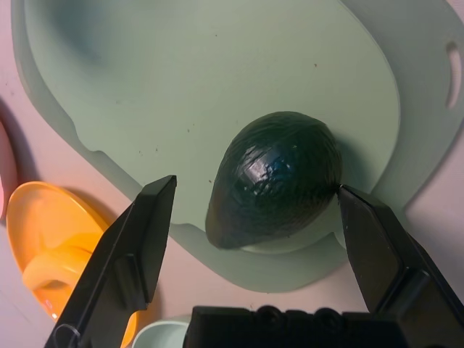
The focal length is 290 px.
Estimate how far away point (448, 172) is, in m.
0.136
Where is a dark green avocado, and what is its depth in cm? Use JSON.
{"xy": [279, 175], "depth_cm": 10.8}
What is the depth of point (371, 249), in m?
0.094
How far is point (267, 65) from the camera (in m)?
0.161
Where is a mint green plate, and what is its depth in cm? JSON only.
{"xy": [148, 86], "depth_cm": 20.7}
